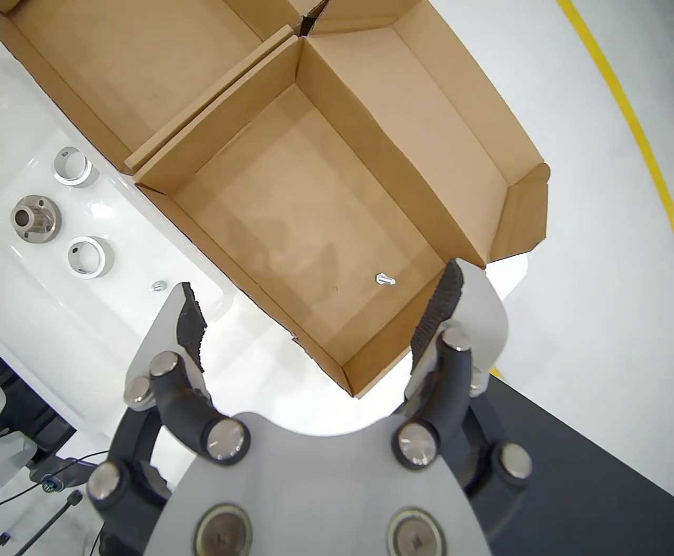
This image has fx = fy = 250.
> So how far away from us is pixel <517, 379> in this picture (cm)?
Roughly 123.8 centimetres from the viewpoint.
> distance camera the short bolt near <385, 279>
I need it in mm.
That's 329 millimetres.
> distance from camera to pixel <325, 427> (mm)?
Close to 354 millimetres.
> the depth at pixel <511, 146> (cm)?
Close to 37.2 centimetres.
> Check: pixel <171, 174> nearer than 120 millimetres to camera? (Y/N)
N
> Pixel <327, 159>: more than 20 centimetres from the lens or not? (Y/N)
Y
